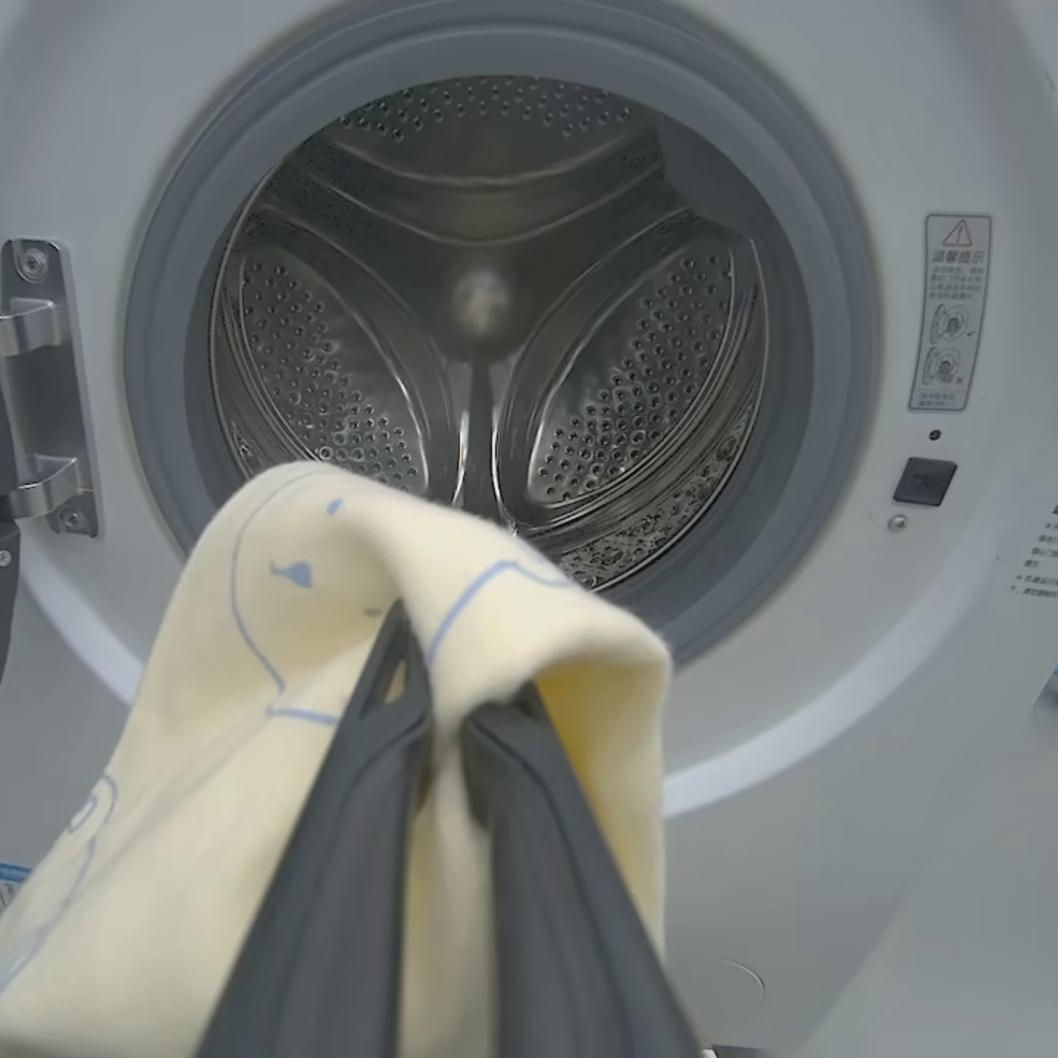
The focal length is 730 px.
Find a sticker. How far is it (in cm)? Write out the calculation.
Pixel: (955, 229)
Edge pixels: (941, 410), (960, 214)
Span in pixels = sqrt((960 - 941)**2 + (410 - 214)**2) = 197 px
Actual span ~ 7.8 cm
Depth = focal length * actual span / span in pixels = 730 * 7.8 / 197 = 28.9 cm
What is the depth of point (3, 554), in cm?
30.2
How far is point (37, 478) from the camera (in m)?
0.306
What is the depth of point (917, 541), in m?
0.332
